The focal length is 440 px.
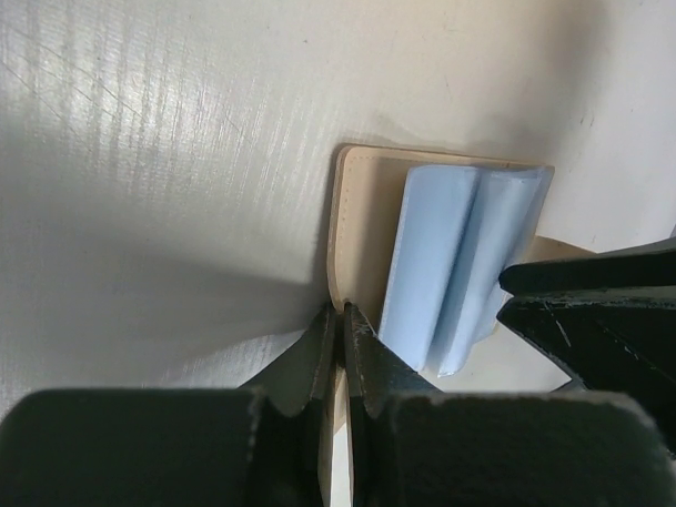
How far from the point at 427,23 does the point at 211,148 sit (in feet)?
0.259

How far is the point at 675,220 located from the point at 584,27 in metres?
0.563

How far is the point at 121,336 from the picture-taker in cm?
10.1

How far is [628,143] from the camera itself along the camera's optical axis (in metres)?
0.318

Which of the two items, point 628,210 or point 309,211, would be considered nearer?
point 309,211

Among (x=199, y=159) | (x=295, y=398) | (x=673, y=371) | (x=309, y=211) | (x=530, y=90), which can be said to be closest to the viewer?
(x=295, y=398)

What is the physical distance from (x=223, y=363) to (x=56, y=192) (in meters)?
0.065

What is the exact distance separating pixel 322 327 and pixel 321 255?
27mm

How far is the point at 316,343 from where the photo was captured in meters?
0.106

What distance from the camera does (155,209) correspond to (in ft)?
0.315

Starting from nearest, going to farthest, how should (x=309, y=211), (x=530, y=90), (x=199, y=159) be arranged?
(x=199, y=159), (x=309, y=211), (x=530, y=90)

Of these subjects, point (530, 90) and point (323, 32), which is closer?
point (323, 32)

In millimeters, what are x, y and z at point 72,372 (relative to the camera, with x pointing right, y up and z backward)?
(-59, -26, -97)

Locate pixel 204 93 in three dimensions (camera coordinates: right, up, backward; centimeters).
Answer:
(-2.9, 3.4, -9.4)

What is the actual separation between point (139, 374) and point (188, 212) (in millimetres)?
43

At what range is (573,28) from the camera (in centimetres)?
19.5

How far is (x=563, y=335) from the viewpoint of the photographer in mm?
172

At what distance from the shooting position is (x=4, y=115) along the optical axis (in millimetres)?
73

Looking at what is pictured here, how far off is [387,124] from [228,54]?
57mm

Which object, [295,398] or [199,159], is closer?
[295,398]

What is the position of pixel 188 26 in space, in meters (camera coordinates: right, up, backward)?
(-0.030, 0.045, -0.087)

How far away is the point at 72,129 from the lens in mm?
80

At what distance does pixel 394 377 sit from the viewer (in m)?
0.084
